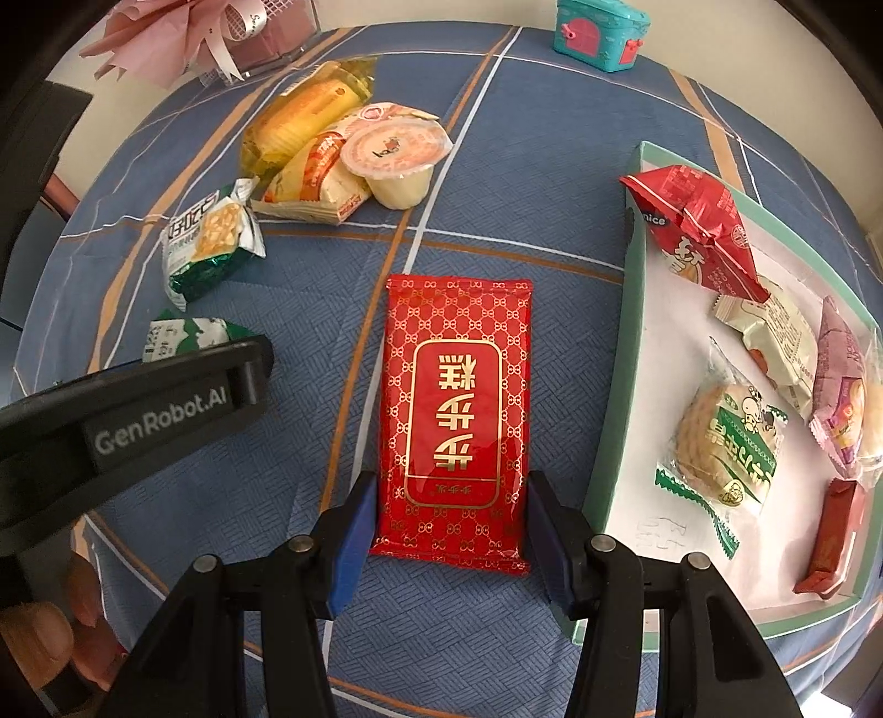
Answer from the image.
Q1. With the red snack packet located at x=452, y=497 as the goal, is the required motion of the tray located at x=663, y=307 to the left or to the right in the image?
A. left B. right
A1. A

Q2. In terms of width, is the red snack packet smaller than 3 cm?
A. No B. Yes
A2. A

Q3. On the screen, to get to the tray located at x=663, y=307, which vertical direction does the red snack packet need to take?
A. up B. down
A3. A

